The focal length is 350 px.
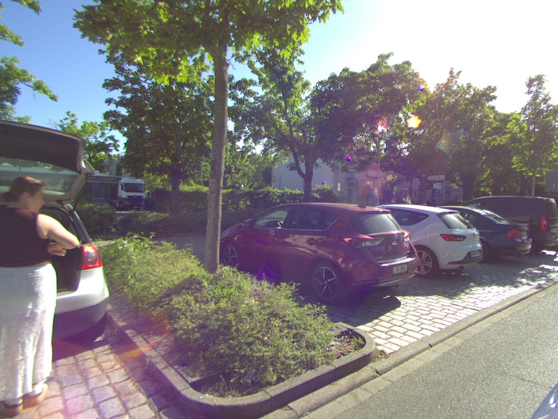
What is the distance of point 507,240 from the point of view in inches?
338

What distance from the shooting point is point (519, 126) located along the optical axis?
13.0 meters

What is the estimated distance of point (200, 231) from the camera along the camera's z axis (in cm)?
1238

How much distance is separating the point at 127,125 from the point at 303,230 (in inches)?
449

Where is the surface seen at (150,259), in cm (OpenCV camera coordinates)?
(-205, 78, 568)

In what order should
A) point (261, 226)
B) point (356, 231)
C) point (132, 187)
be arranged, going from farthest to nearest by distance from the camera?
point (132, 187) → point (261, 226) → point (356, 231)

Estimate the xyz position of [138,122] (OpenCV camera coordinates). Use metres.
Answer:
(-5.63, -3.38, 14.22)

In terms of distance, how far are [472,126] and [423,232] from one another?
2683 cm

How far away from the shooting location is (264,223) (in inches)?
259

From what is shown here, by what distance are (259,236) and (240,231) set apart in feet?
2.11

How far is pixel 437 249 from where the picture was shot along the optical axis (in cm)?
686

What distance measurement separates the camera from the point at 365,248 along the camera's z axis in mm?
4832

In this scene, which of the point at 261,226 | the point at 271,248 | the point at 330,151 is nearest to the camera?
the point at 271,248

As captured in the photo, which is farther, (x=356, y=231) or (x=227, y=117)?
(x=356, y=231)

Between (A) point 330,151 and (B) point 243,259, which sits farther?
(A) point 330,151

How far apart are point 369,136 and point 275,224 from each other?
16143 mm

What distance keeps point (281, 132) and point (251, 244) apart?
35.8ft

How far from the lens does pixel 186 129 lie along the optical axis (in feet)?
49.8

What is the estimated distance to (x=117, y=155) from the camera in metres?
30.8

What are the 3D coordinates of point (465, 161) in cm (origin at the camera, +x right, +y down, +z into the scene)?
(1522, -374, 2779)

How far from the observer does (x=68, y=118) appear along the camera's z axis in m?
25.4

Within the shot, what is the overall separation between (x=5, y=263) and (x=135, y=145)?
12885mm

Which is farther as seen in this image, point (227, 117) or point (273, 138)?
point (273, 138)
